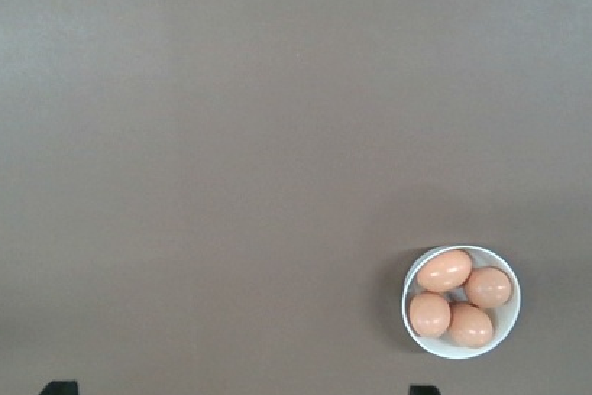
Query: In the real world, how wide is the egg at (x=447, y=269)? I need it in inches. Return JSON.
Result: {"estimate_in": 1.4}
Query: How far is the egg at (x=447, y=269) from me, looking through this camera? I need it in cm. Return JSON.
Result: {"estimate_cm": 55.6}
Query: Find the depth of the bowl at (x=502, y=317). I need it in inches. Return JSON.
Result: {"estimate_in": 22.7}
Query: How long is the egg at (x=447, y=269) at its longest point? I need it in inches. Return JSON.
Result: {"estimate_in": 2.2}
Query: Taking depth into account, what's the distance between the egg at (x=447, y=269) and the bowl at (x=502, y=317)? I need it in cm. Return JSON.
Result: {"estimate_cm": 8.5}
